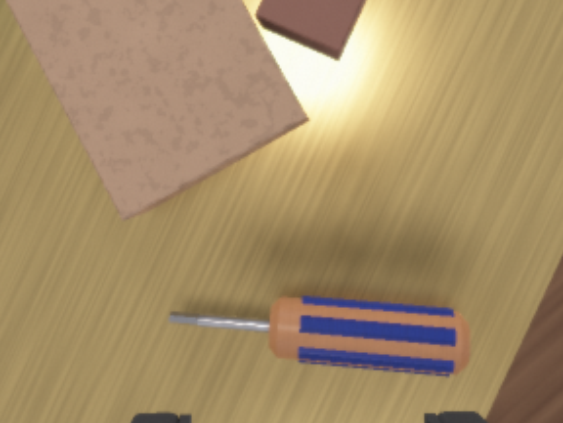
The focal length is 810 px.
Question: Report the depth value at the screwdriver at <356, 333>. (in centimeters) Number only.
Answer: 26.4

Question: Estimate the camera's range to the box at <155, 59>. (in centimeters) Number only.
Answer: 25.1

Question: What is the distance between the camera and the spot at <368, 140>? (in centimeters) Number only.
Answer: 28.0

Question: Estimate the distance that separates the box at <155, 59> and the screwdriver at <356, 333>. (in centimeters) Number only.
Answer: 10.7

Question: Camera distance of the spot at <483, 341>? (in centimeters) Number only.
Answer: 28.3

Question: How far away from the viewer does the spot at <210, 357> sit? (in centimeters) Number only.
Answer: 29.0

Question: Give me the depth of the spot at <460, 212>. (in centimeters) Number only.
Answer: 28.0

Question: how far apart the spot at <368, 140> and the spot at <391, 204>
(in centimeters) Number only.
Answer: 2.3

